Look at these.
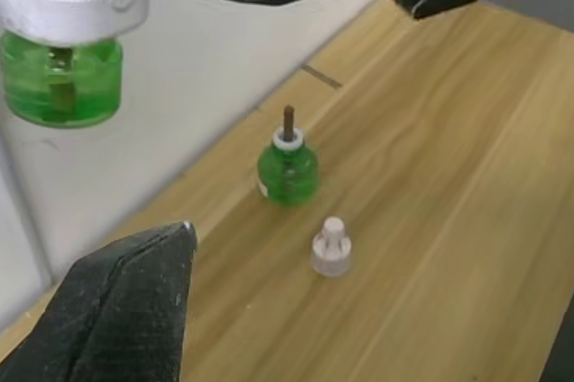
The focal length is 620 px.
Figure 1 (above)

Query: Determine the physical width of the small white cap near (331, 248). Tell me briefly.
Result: Approximately 2.5cm.
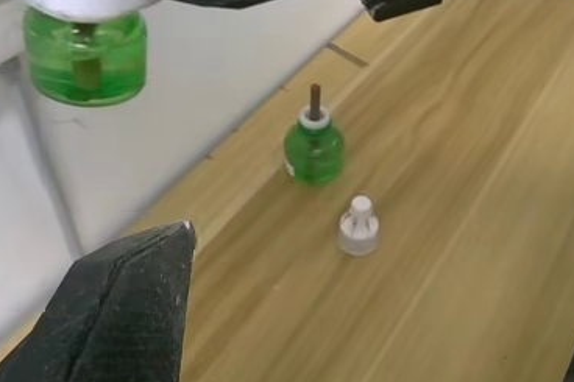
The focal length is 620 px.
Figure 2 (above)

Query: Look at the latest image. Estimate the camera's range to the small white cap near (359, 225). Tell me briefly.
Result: Its depth is about 38.7cm.
